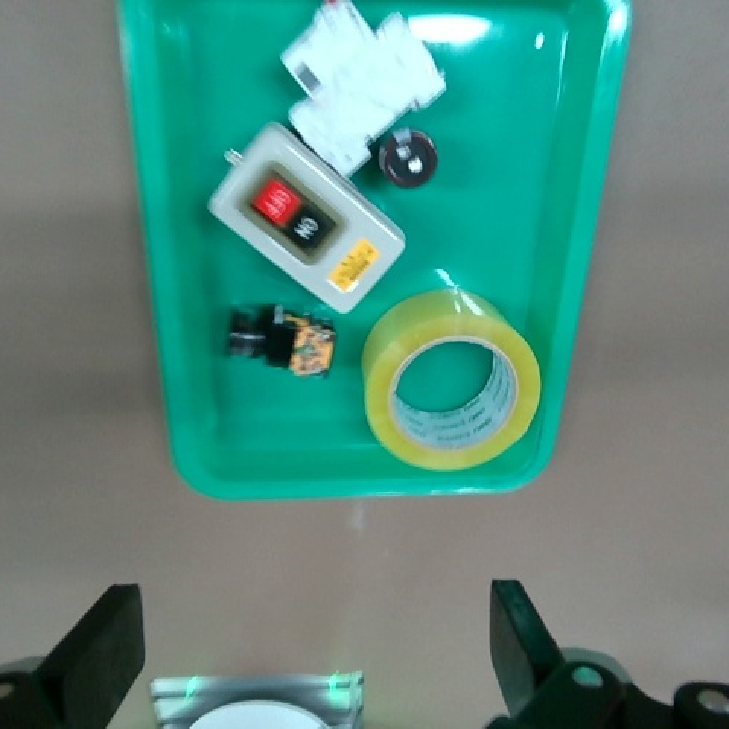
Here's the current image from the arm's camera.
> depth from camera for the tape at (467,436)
15.0 inches
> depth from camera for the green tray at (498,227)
14.1 inches
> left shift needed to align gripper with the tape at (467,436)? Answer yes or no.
no
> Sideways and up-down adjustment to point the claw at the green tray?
3.8 inches to the right; 5.2 inches up
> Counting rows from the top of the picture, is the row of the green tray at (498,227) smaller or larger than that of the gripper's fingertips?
smaller
